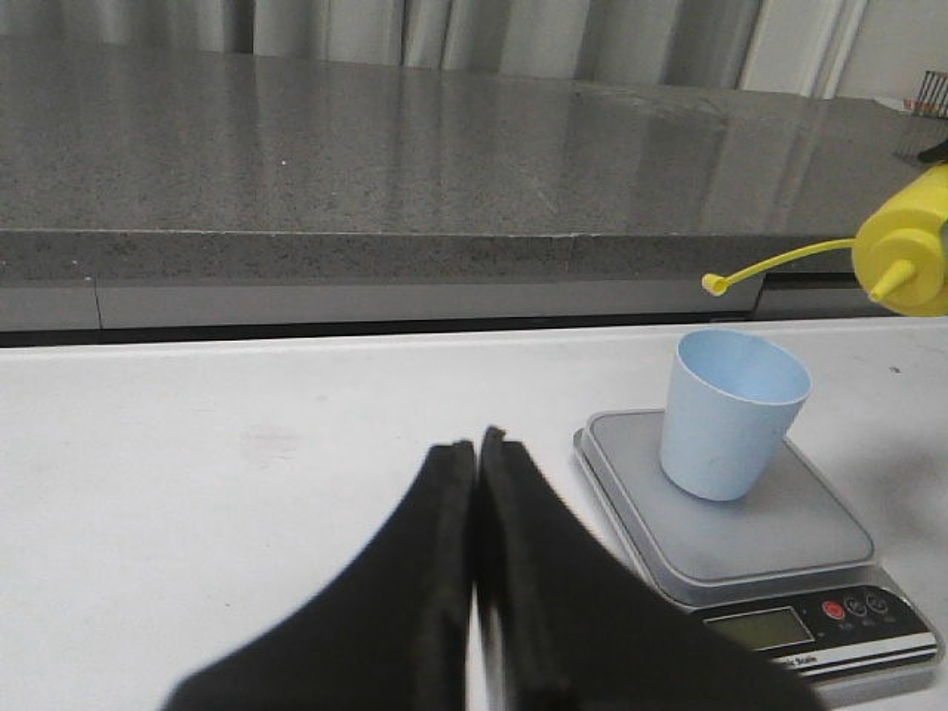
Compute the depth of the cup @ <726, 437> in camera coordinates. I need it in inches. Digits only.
15.9

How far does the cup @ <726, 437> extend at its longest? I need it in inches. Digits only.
4.0

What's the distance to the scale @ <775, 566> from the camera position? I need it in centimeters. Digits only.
40.1

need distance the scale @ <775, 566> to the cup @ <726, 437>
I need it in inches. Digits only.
2.9

